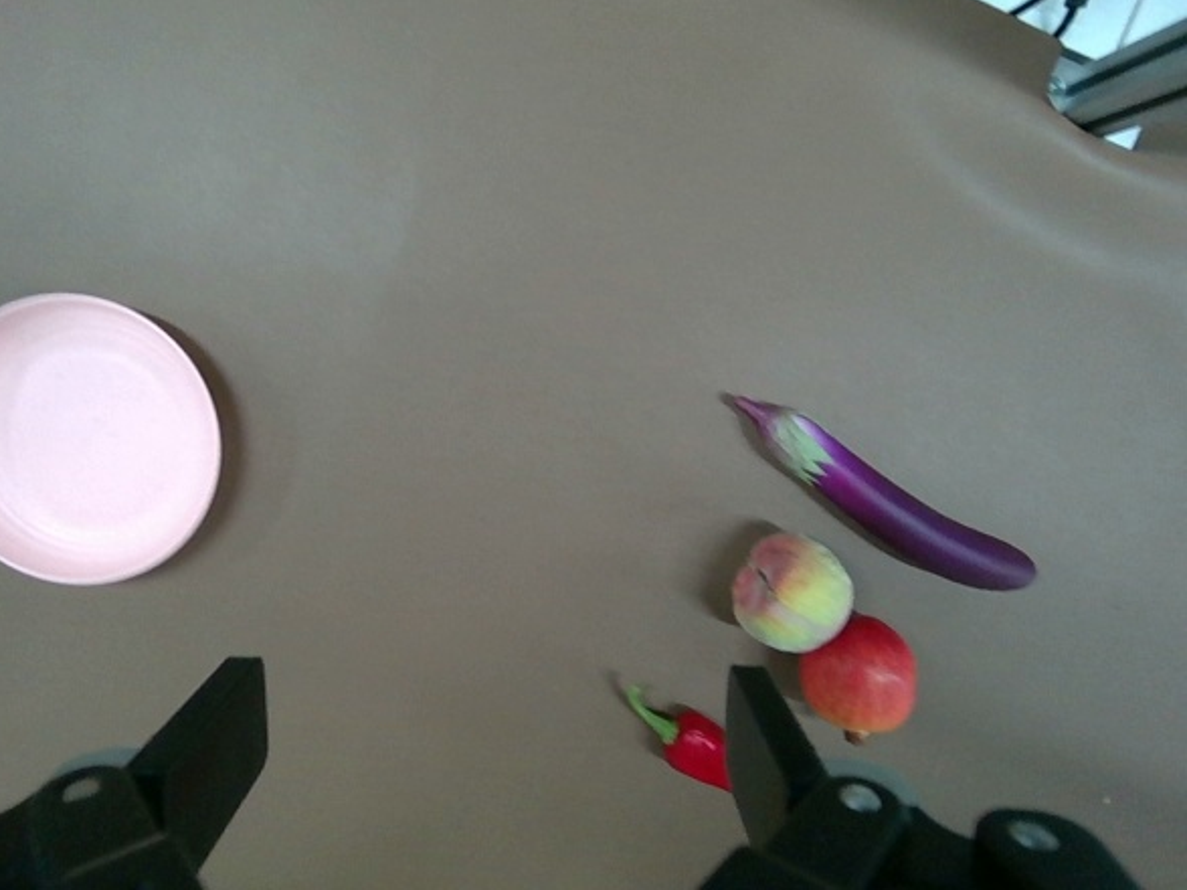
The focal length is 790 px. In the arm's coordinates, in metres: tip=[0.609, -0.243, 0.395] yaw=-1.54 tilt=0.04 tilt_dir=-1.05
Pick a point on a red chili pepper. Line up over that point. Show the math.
Red chili pepper: pixel (690, 737)
Where the gripper would land: (512, 462)
Error right in the picture ≈ 0.123 m
Error up in the picture ≈ -0.196 m
Picture right, in the arm's axes = (cos(yaw), sin(yaw)) = (cos(-1.54), sin(-1.54)) = (0.031, -1.000)
Picture up, in the arm's axes = (-sin(yaw), cos(yaw)) = (1.000, 0.031)
Move = error right * picture right + error up * picture up = 0.123 * (0.031, -1.000) + (-0.196) * (1.000, 0.031) = (-0.192, -0.129) m
New position = tip + move = (0.609, -0.243) + (-0.192, -0.129) = (0.417, -0.372) m
Distance to move = sqrt((-0.192)^2 + (-0.129)^2) = 0.231 m
Lined up before the move (within 0.02 m)? 0.231 >= 0.02, so no
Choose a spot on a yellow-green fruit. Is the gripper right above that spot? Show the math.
Yellow-green fruit: pixel (793, 591)
Where the gripper would land: (512, 462)
Error right in the picture ≈ 0.181 m
Error up in the picture ≈ -0.079 m
Picture right, in the arm's axes = (cos(yaw), sin(yaw)) = (cos(-1.54), sin(-1.54)) = (0.031, -1.000)
Picture up, in the arm's axes = (-sin(yaw), cos(yaw)) = (1.000, 0.031)
Move = error right * picture right + error up * picture up = 0.181 * (0.031, -1.000) + (-0.079) * (1.000, 0.031) = (-0.073, -0.183) m
New position = tip + move = (0.609, -0.243) + (-0.073, -0.183) = (0.536, -0.426) m
Distance to move = sqrt((-0.073)^2 + (-0.183)^2) = 0.197 m
Lined up (within 0.02 m)? 0.197 >= 0.02, so no
